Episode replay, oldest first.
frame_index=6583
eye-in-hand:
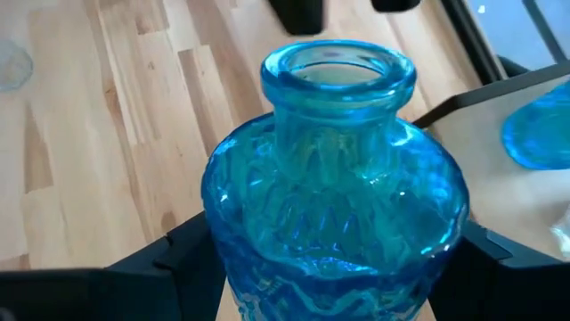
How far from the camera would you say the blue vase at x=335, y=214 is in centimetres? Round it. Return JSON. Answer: {"estimate_cm": 6}
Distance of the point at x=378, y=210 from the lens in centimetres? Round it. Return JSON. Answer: {"estimate_cm": 6}
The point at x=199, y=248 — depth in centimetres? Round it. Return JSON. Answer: {"estimate_cm": 7}
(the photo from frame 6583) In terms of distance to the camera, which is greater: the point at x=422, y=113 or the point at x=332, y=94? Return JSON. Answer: {"estimate": "point at x=422, y=113"}
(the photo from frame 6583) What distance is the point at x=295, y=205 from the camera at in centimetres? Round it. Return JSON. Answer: {"estimate_cm": 6}
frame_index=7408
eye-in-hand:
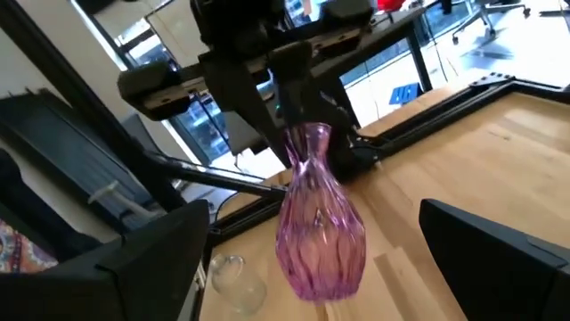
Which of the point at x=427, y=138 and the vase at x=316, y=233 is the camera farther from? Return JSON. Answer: {"estimate": "point at x=427, y=138"}
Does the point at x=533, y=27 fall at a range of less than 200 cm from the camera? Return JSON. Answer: {"estimate": false}
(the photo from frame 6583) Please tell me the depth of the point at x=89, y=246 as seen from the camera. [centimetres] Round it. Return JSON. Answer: {"estimate_cm": 33}
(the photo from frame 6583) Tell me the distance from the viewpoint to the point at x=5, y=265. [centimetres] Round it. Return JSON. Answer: {"estimate_cm": 32}
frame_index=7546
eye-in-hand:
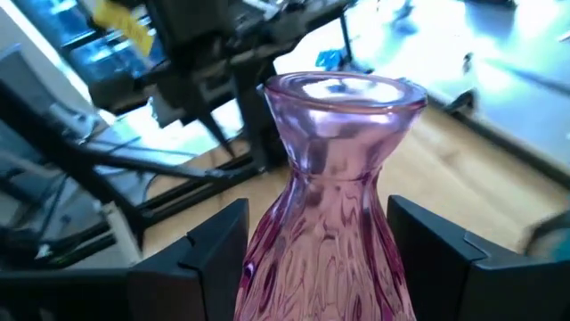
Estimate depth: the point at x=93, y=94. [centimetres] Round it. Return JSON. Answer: {"estimate_cm": 21}
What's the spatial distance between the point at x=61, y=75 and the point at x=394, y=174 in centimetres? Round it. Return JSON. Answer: {"estimate_cm": 346}
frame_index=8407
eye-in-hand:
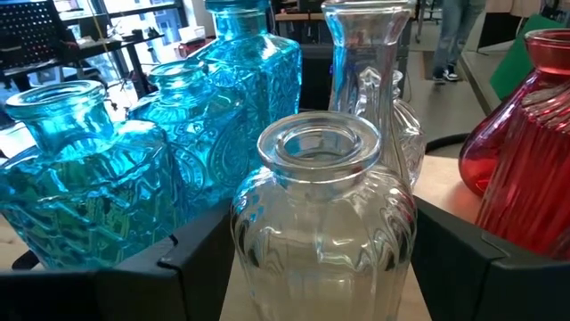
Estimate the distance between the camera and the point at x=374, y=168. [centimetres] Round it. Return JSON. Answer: {"estimate_cm": 9}
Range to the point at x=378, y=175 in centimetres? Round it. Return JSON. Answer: {"estimate_cm": 9}
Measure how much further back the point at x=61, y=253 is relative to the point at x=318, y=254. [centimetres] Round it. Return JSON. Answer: {"estimate_cm": 3}
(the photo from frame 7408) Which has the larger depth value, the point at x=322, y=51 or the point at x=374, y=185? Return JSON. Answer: {"estimate": "point at x=374, y=185"}
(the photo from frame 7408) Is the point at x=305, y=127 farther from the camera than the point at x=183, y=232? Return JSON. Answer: {"estimate": true}
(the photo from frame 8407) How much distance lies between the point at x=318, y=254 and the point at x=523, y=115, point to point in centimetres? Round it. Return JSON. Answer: {"estimate_cm": 11}
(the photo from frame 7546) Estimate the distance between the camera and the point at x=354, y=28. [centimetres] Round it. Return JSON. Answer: {"estimate_cm": 322}
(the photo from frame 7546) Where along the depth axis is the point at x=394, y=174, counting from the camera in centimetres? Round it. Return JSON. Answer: {"estimate_cm": 56}
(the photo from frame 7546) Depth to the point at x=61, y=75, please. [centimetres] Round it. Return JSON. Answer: {"estimate_cm": 282}
